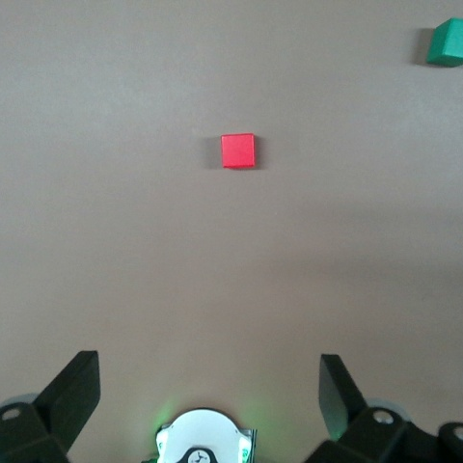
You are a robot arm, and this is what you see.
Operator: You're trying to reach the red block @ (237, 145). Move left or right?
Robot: Right.
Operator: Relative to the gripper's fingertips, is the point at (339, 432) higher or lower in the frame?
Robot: Lower.
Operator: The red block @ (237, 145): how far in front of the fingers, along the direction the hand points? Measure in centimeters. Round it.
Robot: Approximately 42cm.
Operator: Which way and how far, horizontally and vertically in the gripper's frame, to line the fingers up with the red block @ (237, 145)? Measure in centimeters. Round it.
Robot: Right: 2cm; up: 16cm.
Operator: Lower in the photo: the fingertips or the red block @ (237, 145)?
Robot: The fingertips.
